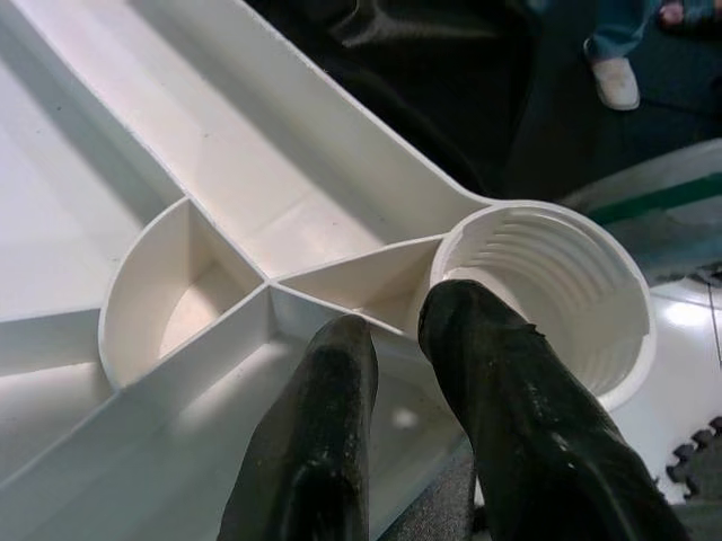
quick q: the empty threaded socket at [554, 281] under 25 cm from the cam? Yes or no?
yes
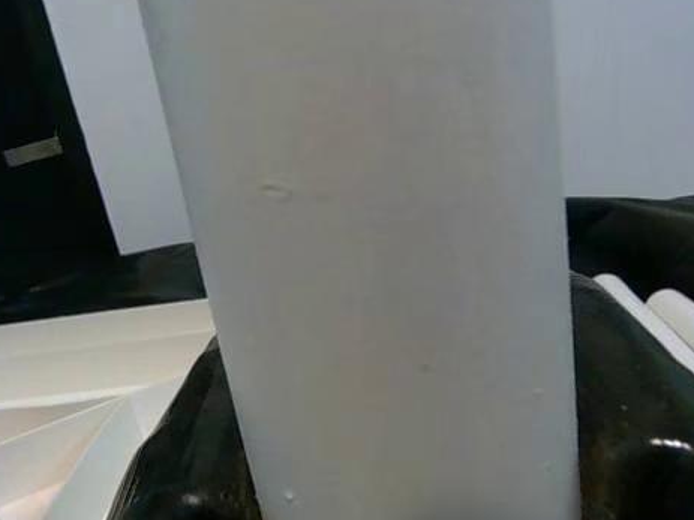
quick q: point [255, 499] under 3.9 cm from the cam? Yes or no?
no
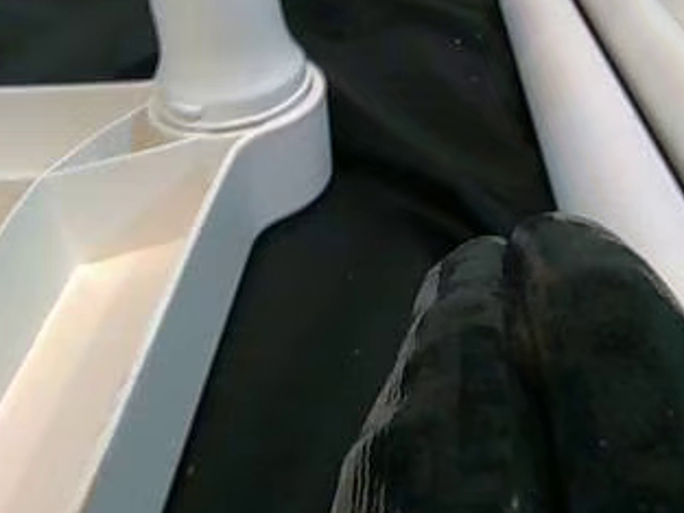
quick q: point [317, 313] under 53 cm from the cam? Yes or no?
yes
